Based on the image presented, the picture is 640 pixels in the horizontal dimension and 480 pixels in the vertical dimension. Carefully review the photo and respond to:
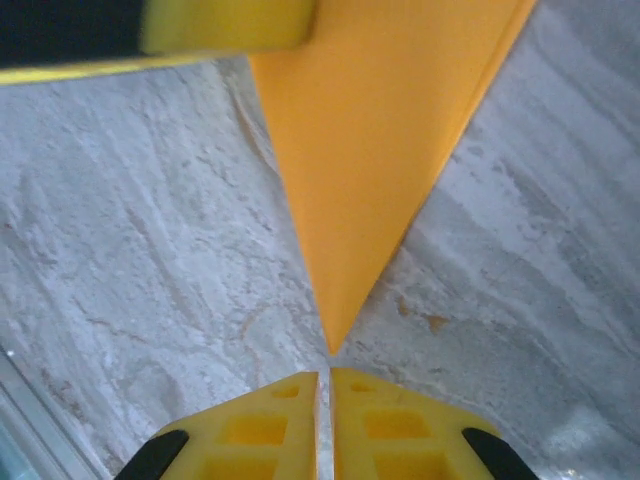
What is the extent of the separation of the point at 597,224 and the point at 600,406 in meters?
0.035

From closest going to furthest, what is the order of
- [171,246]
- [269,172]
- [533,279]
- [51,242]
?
1. [533,279]
2. [269,172]
3. [171,246]
4. [51,242]

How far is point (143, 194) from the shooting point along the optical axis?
0.125 meters

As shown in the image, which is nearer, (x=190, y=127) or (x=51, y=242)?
(x=190, y=127)

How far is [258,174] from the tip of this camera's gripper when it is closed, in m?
0.055

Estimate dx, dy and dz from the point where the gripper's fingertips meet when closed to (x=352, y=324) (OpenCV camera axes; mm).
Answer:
(7, -15, 2)

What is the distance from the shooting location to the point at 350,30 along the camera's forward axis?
3.04 inches

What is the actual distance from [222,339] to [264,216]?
1.75 inches

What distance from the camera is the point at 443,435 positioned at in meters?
0.061

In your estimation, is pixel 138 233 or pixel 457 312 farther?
pixel 138 233

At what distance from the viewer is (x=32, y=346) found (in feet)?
0.641

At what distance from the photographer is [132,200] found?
0.128m

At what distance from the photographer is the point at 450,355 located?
85 millimetres

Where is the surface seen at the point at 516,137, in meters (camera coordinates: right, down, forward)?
(0.035, -0.018, 0.069)

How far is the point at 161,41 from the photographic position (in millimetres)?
55

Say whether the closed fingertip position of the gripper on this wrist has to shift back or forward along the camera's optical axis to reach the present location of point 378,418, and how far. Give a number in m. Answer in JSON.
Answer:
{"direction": "back", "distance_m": 0.023}

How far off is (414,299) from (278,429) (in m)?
0.039

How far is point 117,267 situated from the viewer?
0.463ft

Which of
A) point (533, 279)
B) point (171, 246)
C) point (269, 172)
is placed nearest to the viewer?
point (533, 279)

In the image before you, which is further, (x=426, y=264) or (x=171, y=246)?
(x=171, y=246)

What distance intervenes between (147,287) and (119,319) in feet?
0.085

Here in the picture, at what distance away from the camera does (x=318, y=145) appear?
8.7 cm

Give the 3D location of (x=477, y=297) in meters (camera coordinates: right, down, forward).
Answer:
(0.032, 0.012, 0.079)

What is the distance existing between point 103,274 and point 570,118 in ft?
0.501

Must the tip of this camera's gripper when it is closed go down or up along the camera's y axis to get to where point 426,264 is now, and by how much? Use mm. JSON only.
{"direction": "up", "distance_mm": 30}

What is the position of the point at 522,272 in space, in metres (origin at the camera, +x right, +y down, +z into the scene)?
(0.038, 0.006, 0.074)

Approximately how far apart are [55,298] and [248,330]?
0.112 meters
